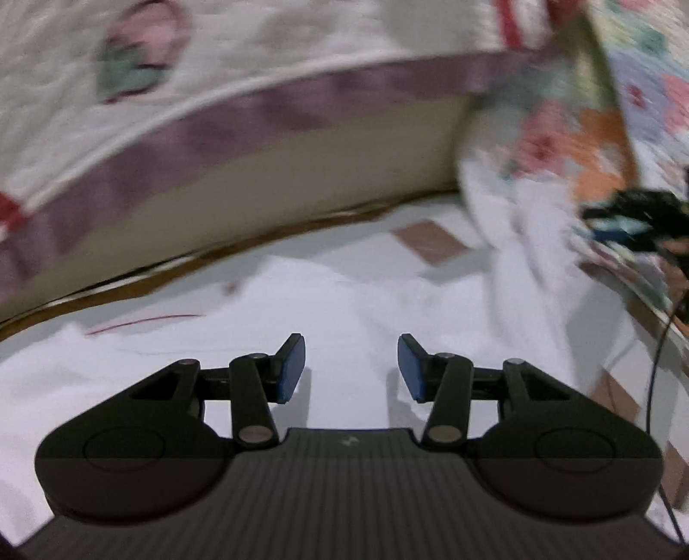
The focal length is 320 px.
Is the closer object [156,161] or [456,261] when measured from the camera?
[156,161]

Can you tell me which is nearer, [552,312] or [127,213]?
[127,213]

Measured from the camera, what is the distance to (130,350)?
206 mm

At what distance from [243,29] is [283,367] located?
7.30 inches

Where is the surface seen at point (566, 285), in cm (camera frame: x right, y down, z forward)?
(24.6, 1.0, 29.9)

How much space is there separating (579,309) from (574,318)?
18 millimetres

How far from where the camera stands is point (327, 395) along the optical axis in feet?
0.673

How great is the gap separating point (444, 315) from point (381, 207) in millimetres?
157

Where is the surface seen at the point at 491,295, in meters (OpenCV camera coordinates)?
(0.147, 0.019, 0.302)

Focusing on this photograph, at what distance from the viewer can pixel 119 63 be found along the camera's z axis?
0.410 ft

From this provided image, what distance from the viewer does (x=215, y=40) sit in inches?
5.57

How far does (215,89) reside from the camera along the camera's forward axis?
16.1cm

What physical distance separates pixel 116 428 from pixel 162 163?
177 millimetres

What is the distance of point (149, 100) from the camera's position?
0.488 feet

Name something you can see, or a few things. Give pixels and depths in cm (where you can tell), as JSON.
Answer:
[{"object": "white T-shirt", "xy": [276, 328], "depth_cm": 24.3}, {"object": "black cable", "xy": [650, 393]}, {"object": "purple frill", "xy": [241, 104], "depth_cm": 17.3}]

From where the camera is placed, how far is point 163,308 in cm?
23.7

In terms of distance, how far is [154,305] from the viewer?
0.777 ft

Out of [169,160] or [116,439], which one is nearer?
[116,439]
